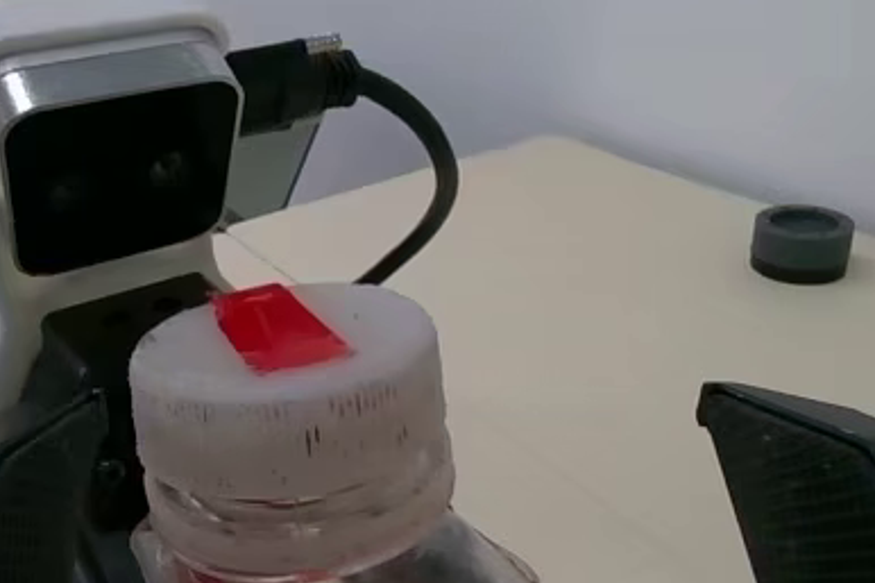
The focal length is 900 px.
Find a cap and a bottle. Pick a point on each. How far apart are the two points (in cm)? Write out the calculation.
Cap: pixel (232, 423), depth ~ 10.1 cm
Bottle: pixel (329, 400), depth ~ 10.1 cm
Offset in the image plane ~ 1.1 cm
Depth offset = 10.1 - 10.1 = 0.0 cm
Total distance = sqrt(offset in the image plane**2 + depth offset**2) = sqrt(1.1**2 + 0.0**2) = 1.1 cm
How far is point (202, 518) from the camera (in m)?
0.108
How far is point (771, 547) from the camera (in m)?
0.090
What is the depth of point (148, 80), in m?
0.145
